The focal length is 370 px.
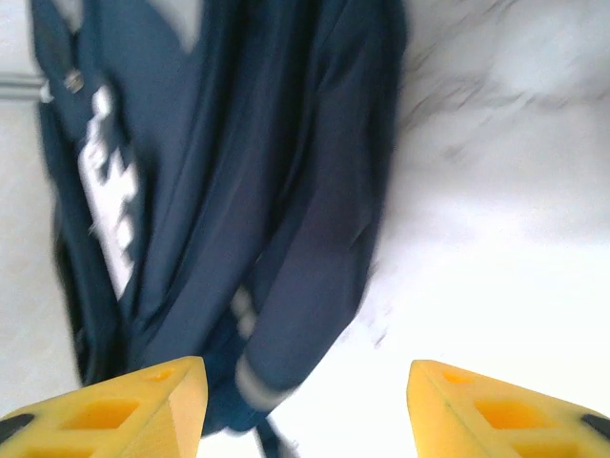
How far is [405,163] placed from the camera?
0.153 m

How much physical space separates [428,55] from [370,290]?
0.104 metres

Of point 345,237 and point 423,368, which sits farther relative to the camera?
point 345,237

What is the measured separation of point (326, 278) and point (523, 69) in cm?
9.6

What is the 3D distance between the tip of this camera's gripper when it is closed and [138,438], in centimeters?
4.5

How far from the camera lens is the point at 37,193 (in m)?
0.588

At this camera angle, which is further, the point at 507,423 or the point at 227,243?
the point at 227,243

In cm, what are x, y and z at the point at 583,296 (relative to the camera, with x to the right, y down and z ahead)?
(8.8, 2.1, 11.7)

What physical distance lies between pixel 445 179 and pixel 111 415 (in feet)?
0.420

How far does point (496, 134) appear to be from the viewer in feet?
0.413

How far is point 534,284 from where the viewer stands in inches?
4.98

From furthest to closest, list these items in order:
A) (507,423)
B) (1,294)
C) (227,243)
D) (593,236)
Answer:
1. (1,294)
2. (227,243)
3. (593,236)
4. (507,423)

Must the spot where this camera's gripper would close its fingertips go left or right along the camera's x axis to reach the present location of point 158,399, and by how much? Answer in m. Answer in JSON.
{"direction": "left", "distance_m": 0.029}

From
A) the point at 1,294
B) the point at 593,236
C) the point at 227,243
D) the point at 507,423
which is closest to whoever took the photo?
the point at 507,423

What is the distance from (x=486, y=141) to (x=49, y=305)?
67.1cm

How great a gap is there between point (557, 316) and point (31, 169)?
707mm

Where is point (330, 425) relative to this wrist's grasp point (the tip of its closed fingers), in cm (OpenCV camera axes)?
(1.3, 8.3, 13.1)

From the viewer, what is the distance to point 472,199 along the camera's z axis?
0.137 metres

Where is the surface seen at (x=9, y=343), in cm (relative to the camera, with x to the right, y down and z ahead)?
(-44.2, 17.0, 54.7)

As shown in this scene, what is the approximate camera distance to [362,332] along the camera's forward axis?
0.189 metres

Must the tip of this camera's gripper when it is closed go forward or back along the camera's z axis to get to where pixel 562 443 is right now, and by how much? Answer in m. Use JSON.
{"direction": "back", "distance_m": 0.036}

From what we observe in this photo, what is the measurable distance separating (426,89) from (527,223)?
61mm

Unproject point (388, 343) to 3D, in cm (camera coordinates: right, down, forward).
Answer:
(3.9, 5.5, 17.8)

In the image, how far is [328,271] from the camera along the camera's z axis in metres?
0.143

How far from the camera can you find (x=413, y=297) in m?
0.163

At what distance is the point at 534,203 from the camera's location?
0.399 ft

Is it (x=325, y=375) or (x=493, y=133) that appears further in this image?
(x=325, y=375)
